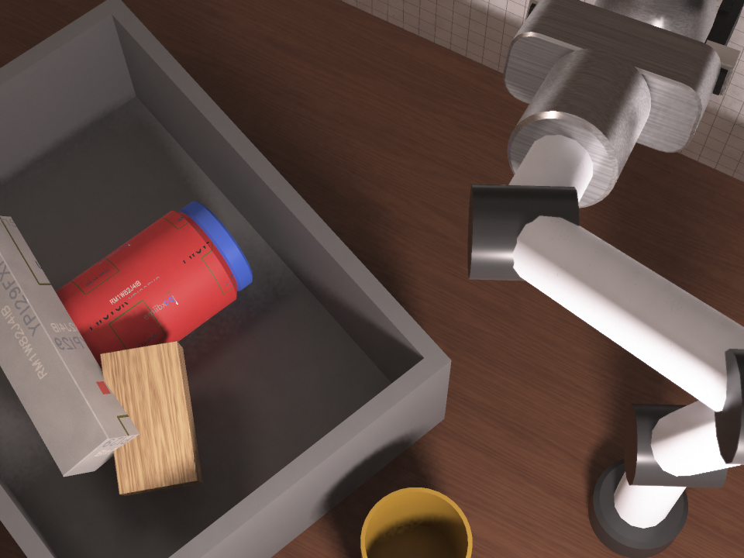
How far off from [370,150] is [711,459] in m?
0.507

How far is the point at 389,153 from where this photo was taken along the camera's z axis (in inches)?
45.51

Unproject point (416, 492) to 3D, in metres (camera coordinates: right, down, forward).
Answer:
(0.030, 0.146, 0.942)

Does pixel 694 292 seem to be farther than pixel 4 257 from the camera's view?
Yes

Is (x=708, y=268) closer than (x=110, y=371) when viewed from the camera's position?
No

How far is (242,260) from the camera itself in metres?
1.041

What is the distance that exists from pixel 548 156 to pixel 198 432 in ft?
1.319

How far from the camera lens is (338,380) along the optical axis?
42.02 inches

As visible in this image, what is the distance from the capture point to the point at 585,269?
69.8 centimetres

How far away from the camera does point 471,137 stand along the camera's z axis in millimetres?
1162

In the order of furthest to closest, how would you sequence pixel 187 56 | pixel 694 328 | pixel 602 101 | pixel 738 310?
pixel 187 56
pixel 738 310
pixel 602 101
pixel 694 328

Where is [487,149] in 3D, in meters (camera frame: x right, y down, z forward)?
(0.097, -0.108, 1.157)

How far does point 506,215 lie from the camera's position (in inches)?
28.93

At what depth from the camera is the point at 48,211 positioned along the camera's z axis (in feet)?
3.714

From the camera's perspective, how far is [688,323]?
650 millimetres

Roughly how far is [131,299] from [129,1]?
1.121 ft

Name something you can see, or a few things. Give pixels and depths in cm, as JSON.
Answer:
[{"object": "block", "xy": [155, 418], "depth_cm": 96.1}]

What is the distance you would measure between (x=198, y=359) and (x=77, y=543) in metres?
0.166
